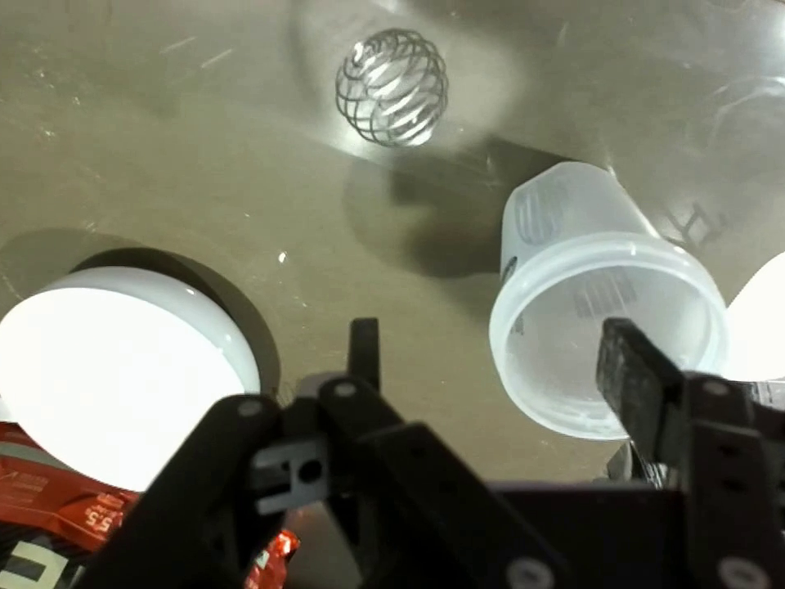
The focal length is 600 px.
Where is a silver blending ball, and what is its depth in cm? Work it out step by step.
Location: (393, 84)
Opposite edges: (336, 87), (447, 87)
Apparent size = 447 - 336 = 111 px
True size ≈ 6.0 cm
Distance = focal length * true size / apparent size = 600 * 6.0 / 111 = 32.4 cm
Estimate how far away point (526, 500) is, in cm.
9.4
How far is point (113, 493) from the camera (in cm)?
46.2
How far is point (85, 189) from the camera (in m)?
0.377
